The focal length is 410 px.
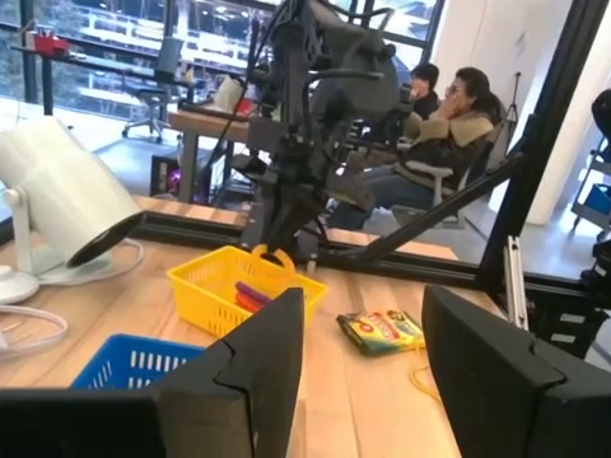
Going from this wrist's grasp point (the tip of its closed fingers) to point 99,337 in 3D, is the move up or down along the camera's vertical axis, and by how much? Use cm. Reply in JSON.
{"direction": "down", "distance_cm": 9.0}

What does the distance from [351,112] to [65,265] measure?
0.384m

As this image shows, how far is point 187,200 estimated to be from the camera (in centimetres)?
207.9

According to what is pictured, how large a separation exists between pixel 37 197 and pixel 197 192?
5.909ft

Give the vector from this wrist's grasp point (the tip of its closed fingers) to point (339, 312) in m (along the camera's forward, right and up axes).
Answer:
(0.444, 0.029, -0.092)

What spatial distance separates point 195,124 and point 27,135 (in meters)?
1.497

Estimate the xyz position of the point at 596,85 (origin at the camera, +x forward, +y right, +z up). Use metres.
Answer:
(3.372, 2.502, 1.233)

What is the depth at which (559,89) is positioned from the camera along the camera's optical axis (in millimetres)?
572

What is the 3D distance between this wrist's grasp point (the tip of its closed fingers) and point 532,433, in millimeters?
54

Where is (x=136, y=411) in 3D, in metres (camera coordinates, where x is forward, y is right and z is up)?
(0.035, -0.014, -0.015)

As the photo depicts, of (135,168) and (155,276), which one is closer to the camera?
(155,276)

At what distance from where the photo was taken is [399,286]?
65.2cm

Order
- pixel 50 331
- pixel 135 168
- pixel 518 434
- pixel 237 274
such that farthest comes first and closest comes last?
pixel 135 168 > pixel 237 274 > pixel 50 331 > pixel 518 434

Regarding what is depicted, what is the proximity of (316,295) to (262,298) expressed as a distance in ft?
0.208

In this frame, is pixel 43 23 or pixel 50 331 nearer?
pixel 50 331

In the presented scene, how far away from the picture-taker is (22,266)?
48.1 centimetres

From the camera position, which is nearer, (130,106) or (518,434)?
(518,434)

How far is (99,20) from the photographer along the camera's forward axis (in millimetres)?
3835

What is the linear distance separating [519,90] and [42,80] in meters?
4.582

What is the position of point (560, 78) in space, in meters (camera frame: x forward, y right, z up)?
(0.568, 0.367, 0.217)

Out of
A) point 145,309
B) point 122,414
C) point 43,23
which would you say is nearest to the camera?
point 122,414

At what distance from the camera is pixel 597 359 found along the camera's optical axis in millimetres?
2087

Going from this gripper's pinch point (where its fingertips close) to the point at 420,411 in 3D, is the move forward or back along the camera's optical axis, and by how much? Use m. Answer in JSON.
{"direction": "forward", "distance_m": 0.294}

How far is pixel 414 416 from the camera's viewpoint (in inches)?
15.59

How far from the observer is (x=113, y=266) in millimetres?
561

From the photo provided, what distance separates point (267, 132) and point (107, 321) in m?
0.265

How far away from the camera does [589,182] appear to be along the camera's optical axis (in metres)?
3.875
